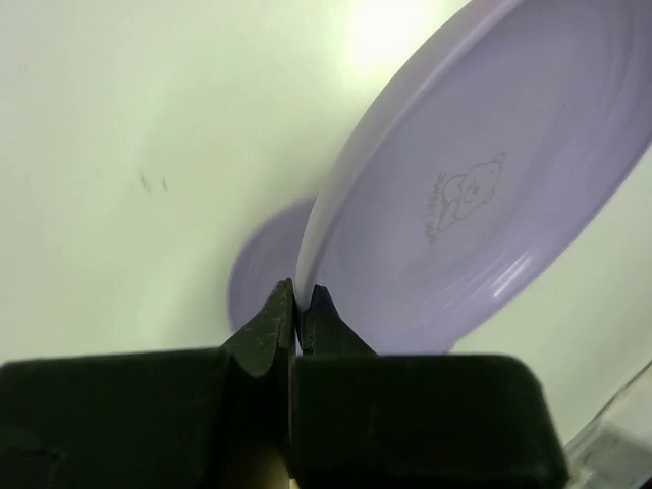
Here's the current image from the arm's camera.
- Do you think the surface at (428,234) or the surface at (32,294) is closer to the camera?
= surface at (428,234)
- The surface at (32,294) and the surface at (428,234): distance in cm?
= 36.9
- depth from camera for the surface at (506,238)
Use cm.
= 21.2
- As seen in the photo, which lies farther from the camera: the surface at (238,58) or the surface at (598,99)?
= surface at (238,58)
